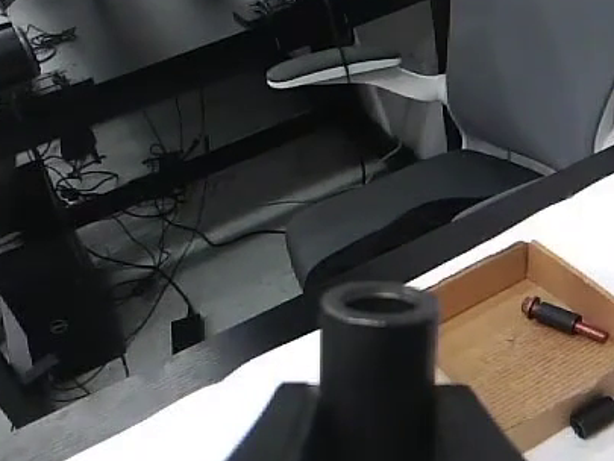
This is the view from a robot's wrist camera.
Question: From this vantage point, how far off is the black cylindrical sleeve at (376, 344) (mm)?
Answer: Depth: 104 mm.

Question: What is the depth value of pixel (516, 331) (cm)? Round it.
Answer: It's roughly 62 cm from the lens.

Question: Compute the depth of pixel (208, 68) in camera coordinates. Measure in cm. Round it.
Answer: 134 cm from the camera.

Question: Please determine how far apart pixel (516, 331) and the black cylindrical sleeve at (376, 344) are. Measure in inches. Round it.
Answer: Roughly 21 in in a straight line.

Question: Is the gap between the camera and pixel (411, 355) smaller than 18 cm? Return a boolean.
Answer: True

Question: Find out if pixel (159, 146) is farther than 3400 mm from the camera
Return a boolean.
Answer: False

